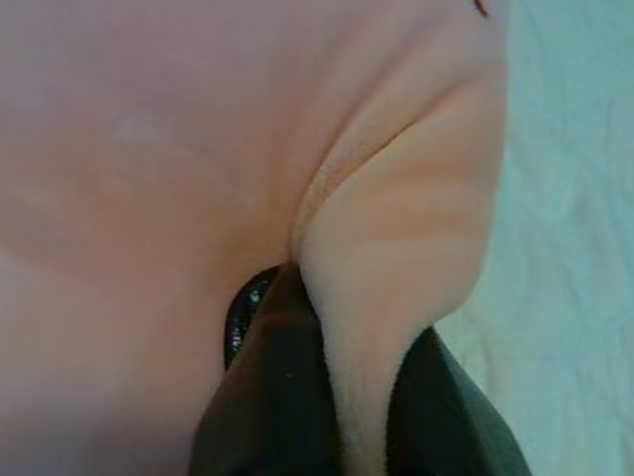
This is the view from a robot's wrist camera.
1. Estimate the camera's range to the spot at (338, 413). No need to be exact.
6 cm
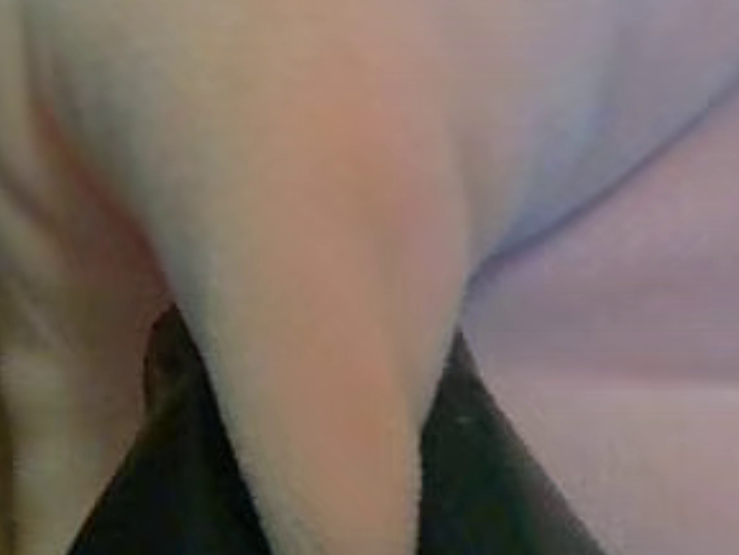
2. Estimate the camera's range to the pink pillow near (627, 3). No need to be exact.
10 cm
